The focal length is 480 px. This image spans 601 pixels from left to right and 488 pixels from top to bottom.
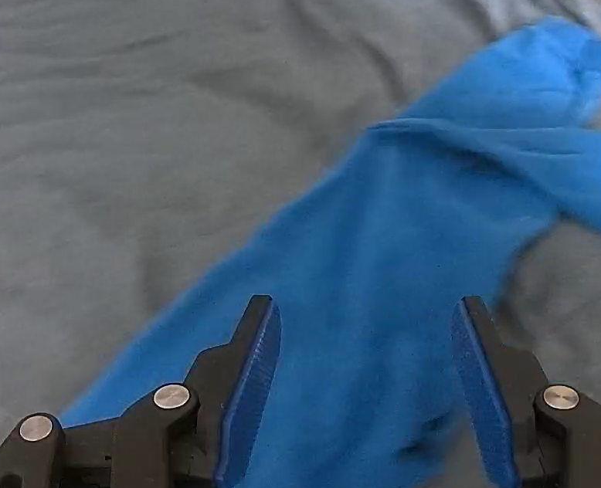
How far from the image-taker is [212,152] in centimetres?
40.6

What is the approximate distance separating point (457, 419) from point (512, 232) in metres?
0.139

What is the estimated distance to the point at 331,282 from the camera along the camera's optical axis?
31.0 cm

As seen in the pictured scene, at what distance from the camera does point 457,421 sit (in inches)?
10.25

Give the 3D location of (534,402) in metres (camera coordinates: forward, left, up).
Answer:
(0.074, -0.040, -0.030)

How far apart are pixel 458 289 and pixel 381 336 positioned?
0.060m

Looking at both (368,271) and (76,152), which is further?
(76,152)

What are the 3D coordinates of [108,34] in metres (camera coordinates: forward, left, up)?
(0.530, 0.253, 0.256)

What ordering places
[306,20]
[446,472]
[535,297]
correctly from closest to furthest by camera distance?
[446,472] → [535,297] → [306,20]

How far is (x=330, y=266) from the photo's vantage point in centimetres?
31.6

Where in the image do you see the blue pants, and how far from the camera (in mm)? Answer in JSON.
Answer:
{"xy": [371, 282], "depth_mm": 309}

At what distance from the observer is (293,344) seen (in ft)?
0.959

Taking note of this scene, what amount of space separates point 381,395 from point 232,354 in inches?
7.85

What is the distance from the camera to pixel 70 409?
0.958 ft

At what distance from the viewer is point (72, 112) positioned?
45.6 cm

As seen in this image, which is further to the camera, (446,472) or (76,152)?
(76,152)

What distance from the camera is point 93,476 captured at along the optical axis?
7.2cm

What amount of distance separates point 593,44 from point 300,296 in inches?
14.84
